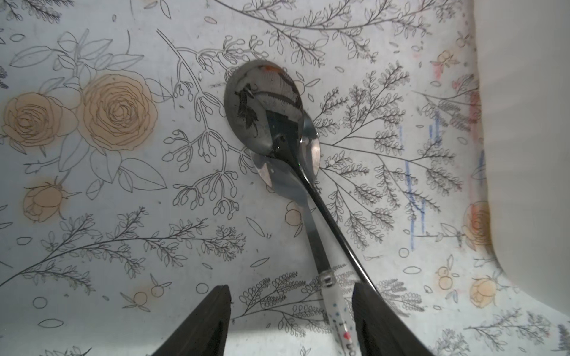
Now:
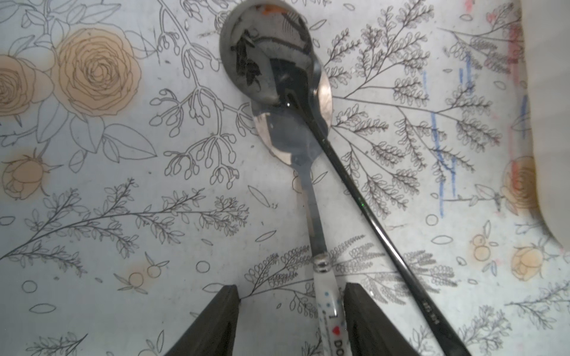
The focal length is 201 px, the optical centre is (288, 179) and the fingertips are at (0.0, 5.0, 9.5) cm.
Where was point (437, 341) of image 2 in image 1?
out of view
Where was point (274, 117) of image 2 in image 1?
[272, 161]
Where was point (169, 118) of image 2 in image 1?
[180, 155]
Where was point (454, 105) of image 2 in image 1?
[424, 155]
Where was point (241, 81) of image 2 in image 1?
[240, 122]
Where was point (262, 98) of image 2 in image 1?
[258, 144]
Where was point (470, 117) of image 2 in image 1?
[438, 166]
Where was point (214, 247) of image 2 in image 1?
[213, 271]
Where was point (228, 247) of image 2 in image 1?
[226, 271]
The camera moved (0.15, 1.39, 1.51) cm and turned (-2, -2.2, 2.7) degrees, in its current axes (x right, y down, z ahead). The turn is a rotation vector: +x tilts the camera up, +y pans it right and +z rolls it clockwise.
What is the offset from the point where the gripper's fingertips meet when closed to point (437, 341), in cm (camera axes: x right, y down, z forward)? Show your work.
Same point in image 1: out of view, so can't triangulate
Depth ≈ 10.4 cm
Right of the camera ≈ 7.7 cm
Down from the camera ≈ 7.9 cm
From the fingertips = (right, down, depth) - fingertips = (7.7, 7.9, 10.4) - (0.0, 5.0, 9.5) = (7.7, 2.9, 0.9) cm
Between the fingers? no
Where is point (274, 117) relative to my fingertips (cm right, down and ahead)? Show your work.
Same point in image 1: (272, 161)
Lens distortion: small, but non-square pixels can throw off triangulation
Depth ≈ 9.0 cm
Right of the camera ≈ -0.6 cm
Down from the camera ≈ -2.6 cm
From the fingertips = (right, down, depth) - fingertips = (-0.6, -2.6, 9.0) - (0.0, 5.0, 9.5) = (-0.6, -7.6, -0.5) cm
Between the fingers? no
